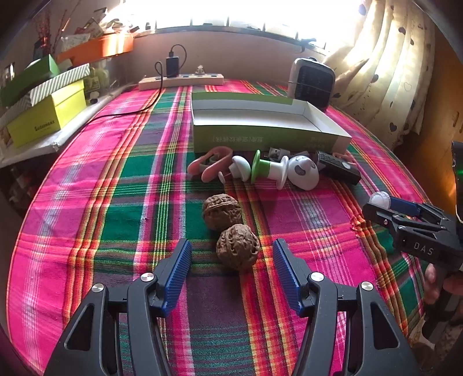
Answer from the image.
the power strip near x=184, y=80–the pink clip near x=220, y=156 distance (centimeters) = 39.4
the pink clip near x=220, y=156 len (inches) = 1.7
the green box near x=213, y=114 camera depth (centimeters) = 27.9
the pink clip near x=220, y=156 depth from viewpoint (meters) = 0.185
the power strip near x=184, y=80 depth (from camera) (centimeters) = 42.0
